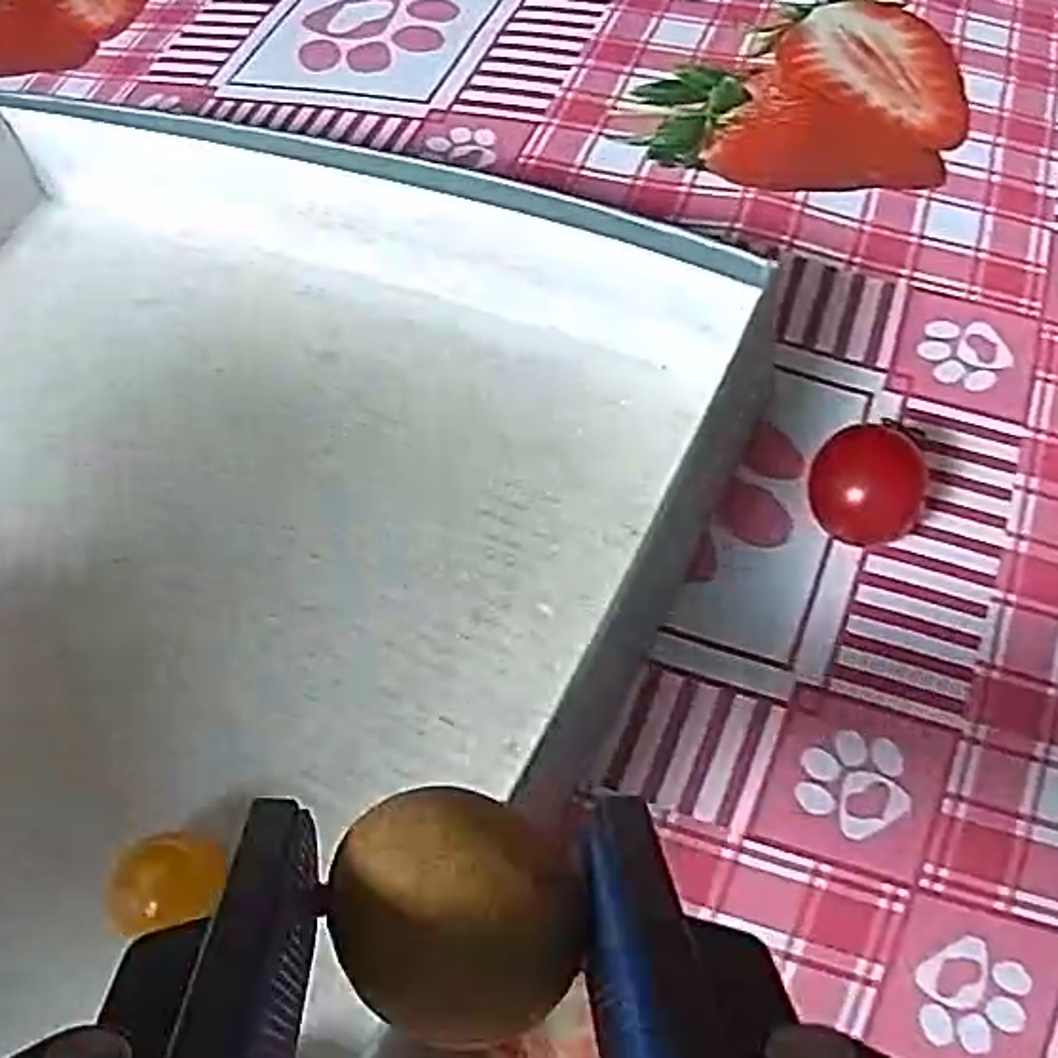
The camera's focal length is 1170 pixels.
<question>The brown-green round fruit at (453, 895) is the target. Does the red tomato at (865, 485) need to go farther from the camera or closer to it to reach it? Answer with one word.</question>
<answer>closer</answer>
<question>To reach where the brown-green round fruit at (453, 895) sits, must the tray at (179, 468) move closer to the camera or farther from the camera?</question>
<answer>closer</answer>
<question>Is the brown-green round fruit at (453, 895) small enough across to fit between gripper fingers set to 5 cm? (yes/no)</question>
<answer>Yes.</answer>
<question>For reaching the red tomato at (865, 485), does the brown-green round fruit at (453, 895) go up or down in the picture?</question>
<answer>up</answer>
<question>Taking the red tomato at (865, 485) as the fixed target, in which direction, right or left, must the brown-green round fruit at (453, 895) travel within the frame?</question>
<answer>right</answer>
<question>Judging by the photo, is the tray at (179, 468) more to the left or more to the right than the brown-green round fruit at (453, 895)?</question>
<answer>left</answer>
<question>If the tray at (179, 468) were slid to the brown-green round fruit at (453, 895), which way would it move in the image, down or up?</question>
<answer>down</answer>
